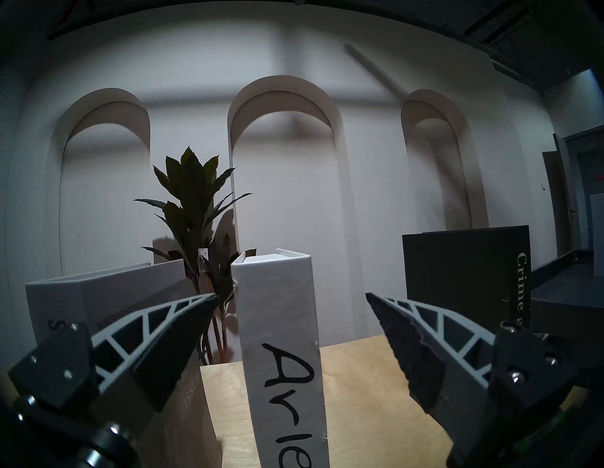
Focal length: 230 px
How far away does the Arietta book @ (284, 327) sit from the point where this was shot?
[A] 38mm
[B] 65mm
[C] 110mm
[C]

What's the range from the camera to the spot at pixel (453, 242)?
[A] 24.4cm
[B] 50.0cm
[A]

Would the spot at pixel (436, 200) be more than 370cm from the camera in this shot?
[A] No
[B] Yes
[A]

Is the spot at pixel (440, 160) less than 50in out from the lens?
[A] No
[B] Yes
[A]

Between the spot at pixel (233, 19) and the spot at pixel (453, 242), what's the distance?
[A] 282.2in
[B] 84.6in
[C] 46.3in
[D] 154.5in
[B]

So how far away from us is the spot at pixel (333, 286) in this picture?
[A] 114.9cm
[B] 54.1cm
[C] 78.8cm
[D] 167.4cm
[D]

